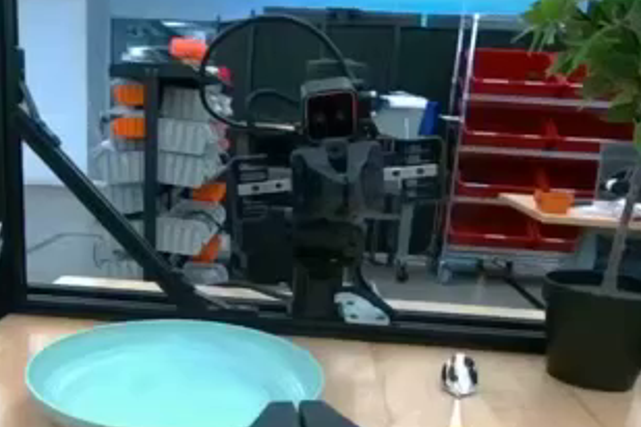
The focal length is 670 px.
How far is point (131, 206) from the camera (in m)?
2.977
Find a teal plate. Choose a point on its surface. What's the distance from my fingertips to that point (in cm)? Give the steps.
Where the fingertips would meet: at (294, 425), depth ≈ 10.9 cm
Teal plate: at (158, 388), depth ≈ 59.4 cm
Ahead = object depth - fingertip depth = 59.4 - 10.9 = 48.5 cm
Right of the fingertips ≈ -7.3 cm
Down from the fingertips ≈ 5.0 cm
Distance = sqrt(ahead^2 + right^2 + down^2) = sqrt(48.5^2 + (-7.3)^2 + 5.0^2) = 49.3 cm
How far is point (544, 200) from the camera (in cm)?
263.7
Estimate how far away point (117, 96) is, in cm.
282.0
